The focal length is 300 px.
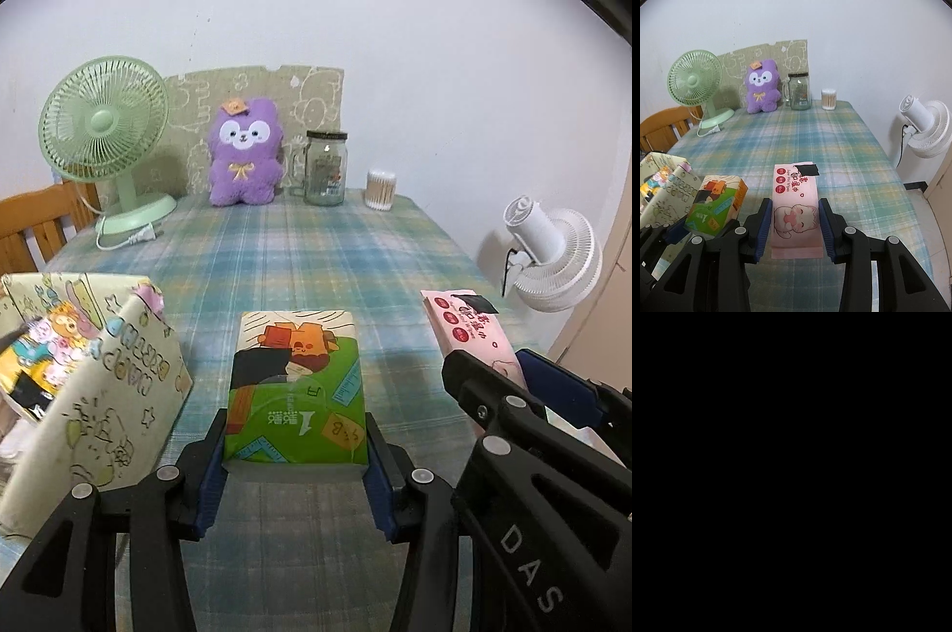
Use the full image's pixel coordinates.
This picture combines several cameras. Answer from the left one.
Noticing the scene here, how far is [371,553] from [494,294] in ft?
1.087

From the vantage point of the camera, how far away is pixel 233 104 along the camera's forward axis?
44.5 cm

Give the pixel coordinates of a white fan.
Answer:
(552, 258)

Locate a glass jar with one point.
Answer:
(326, 168)

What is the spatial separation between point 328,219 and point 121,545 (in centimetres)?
47.9

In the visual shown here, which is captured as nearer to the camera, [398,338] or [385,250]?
[398,338]

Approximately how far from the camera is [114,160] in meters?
0.338

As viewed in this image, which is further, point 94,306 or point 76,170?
point 76,170

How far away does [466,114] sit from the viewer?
0.506 metres

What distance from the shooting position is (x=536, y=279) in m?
0.562

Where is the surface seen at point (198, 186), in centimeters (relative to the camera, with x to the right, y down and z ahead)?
(-24.7, -28.4, 56.9)

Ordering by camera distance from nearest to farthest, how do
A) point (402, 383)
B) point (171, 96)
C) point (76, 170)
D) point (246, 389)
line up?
point (246, 389) → point (402, 383) → point (76, 170) → point (171, 96)

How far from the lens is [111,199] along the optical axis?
534 mm

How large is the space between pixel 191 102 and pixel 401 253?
49.8cm

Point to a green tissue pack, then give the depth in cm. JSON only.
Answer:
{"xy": [297, 389], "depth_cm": 10.5}

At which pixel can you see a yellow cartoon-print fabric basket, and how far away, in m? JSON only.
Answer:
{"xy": [124, 389], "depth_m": 0.122}

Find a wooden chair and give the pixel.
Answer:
(7,233)

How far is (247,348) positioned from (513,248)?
718 mm

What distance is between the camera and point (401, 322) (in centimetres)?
28.0

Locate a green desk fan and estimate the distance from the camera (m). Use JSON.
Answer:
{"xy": [105, 132], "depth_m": 0.291}

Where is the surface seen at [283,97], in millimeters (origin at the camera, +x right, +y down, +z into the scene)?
(-55, -434, 474)

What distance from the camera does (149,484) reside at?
6.3 centimetres

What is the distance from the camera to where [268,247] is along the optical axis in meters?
0.379
